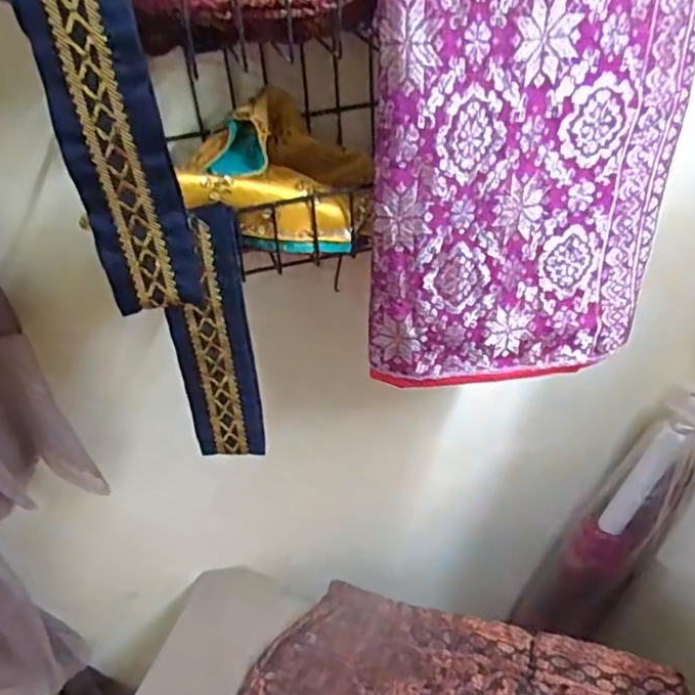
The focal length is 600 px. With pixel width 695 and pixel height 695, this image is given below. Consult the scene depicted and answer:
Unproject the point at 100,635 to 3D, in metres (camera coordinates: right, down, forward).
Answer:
(-0.306, 0.356, 0.714)

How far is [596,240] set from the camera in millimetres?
444

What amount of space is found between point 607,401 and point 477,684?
0.433 meters

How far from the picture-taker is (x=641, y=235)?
0.449 meters

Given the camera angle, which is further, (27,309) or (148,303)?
(27,309)

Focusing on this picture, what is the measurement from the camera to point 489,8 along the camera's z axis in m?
0.347

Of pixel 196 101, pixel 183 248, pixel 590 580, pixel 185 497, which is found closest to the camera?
pixel 183 248

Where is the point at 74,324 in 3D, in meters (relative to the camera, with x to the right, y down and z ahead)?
(-0.222, -0.018, 0.484)

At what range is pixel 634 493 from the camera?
77.9cm

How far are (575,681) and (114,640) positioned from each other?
53.8 centimetres

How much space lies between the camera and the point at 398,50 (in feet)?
1.118

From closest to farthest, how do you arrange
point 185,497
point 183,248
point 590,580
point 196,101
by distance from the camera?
point 183,248, point 196,101, point 185,497, point 590,580

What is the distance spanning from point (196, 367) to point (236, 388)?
1.28 inches

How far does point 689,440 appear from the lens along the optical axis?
0.723 metres

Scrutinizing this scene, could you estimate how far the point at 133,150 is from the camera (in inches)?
12.38

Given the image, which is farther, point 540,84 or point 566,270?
point 566,270

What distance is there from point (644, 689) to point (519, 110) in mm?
550

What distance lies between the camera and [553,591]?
895 mm

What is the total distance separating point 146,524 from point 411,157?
20.39 inches

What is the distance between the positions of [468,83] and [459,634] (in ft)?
1.764

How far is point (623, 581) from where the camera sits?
0.860 m

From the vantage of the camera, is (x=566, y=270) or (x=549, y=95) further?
(x=566, y=270)

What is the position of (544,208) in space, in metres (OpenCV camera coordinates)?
(0.133, -0.094, 0.422)
